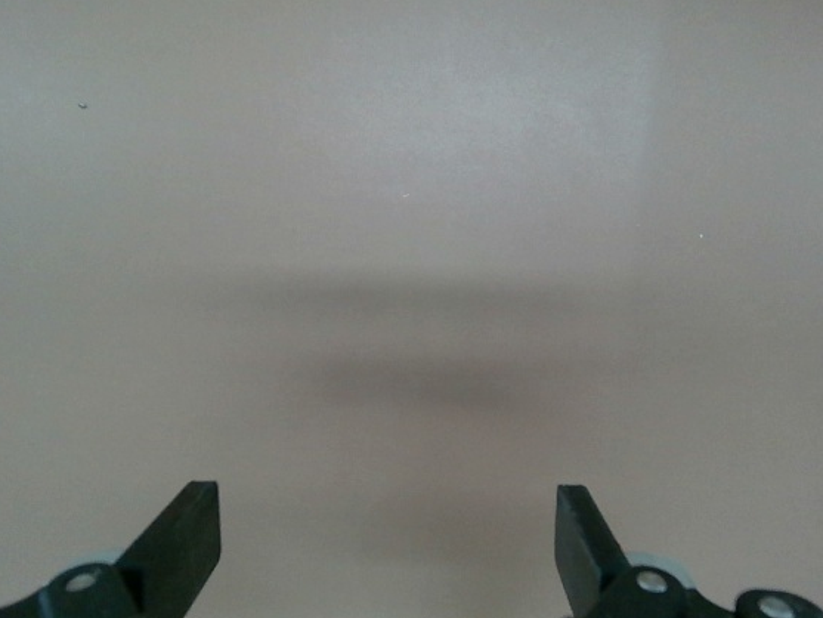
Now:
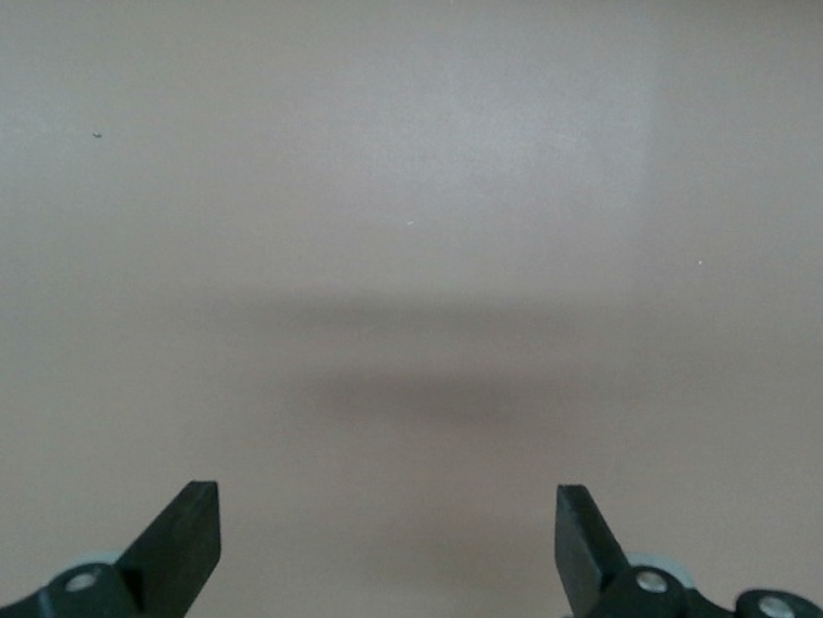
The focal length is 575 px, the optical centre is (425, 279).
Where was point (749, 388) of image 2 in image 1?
[752, 364]
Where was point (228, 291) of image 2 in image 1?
[219, 267]
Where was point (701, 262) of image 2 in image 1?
[703, 235]
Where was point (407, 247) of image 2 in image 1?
[402, 221]
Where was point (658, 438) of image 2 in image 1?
[658, 415]
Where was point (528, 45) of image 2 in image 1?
[526, 10]
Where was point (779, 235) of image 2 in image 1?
[784, 208]
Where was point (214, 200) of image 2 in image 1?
[204, 173]
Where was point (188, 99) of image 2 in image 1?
[175, 69]
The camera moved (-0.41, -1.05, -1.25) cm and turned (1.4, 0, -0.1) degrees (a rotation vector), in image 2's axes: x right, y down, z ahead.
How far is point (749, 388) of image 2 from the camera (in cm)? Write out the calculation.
In image 1: (752, 364)
Lens distortion: small
With the camera's turn undone = (752, 364) rotated by (-1.4, 0, 0.1) degrees = (753, 379)
Disparity in y = 379 − 388 = -9 px, too small to triangulate
Depth by eye ≈ 54.6 cm
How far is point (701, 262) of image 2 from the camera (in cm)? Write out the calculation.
In image 1: (703, 235)
Lens distortion: small
With the camera's turn undone = (703, 235) rotated by (-1.4, 0, 0.1) degrees = (703, 250)
Disparity in y = 250 − 262 = -12 px
Pixels from centre = 250 − 279 = -29 px
Depth = (focal length × move down − pixels from centre × move ahead) / disparity = (575 × (-1.05) − (-29) × (-1.25)) / (-12) = (-603.75 − 36.25) / (-12) = -640 / (-12) = 53.3 cm
